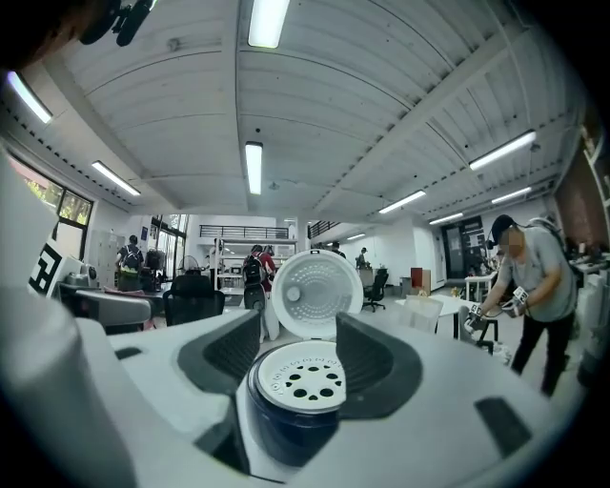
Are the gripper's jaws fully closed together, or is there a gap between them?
The gripper is partly open, with its dark jaws spread around a round container.
What's the camera's distance to the spot at pixel (351,210), in m?
4.11 metres
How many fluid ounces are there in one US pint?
There are 16 US fluid ounces in one US pint.
Estimate the camera's range to the spot @ (303,376). Give it in m.
0.26 metres
how far between the spot at pixel (296,165) and the spot at pixel (198,181)
Give it in m.
1.92 metres
Depth check: which is nearer the camera, the spot at pixel (198,181) or the spot at pixel (312,209)?
the spot at pixel (198,181)
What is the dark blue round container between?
The two dark gripper jaws
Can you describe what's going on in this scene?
A gripper with dark ridged jaws is around a dark blue round container with a white perforated top and an open white lid. Behind it is a bright workshop or office with ceiling lights, chairs and tables. Several people are standing around, and a man in a cap on the right is leaning forward and handling some equipment.
